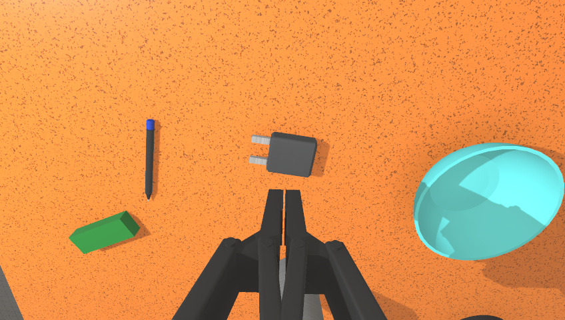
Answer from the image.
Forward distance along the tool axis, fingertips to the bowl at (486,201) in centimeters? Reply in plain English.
Around 12.3 cm to go.
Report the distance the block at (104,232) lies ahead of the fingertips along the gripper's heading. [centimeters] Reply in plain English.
Estimated 11.6 cm.
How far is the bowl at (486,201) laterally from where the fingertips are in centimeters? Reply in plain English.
Should be 20.5 cm right.
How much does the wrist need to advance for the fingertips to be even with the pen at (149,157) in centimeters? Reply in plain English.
Roughly 12.6 cm ahead of the tips.
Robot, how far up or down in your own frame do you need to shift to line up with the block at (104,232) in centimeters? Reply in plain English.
You need 12.9 cm down.
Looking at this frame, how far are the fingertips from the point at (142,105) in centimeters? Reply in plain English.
It measures 18.8 cm.
